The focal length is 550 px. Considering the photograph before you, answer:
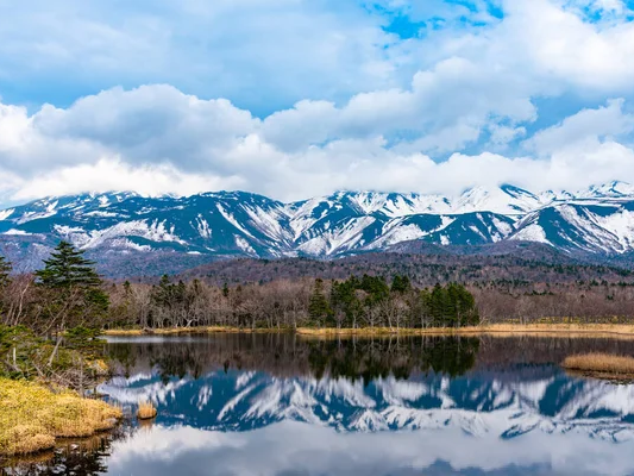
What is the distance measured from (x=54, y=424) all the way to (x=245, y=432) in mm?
14288

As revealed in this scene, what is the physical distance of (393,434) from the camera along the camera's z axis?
4267 centimetres

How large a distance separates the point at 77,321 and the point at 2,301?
748cm

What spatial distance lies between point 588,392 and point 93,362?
183 ft

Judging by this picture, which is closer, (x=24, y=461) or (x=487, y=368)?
(x=24, y=461)

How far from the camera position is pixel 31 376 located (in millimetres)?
47840

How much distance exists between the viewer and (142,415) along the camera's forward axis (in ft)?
143

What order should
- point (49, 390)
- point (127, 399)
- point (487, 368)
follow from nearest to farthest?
point (49, 390) → point (127, 399) → point (487, 368)

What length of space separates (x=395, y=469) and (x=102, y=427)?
20504 millimetres

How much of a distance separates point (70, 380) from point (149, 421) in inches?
505

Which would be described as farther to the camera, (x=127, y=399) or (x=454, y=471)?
(x=127, y=399)

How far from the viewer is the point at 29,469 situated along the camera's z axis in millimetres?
29108

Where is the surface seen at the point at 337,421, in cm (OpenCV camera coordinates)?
(175, 1598, 4751)

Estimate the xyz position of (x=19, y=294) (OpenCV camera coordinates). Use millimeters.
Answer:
(-31399, 5959, 57114)

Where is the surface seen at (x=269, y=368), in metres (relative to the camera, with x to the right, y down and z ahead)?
(-6.97, 19.04, 79.71)

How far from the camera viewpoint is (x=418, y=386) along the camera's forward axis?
64645 millimetres

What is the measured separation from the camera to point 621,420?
47.2m

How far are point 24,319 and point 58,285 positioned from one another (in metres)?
15.0

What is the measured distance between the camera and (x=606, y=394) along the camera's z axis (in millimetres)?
57855

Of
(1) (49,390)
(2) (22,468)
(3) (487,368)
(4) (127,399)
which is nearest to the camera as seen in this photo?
(2) (22,468)

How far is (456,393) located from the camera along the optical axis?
60.1m

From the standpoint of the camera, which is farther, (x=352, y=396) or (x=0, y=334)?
(x=352, y=396)

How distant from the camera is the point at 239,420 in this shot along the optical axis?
47334 millimetres
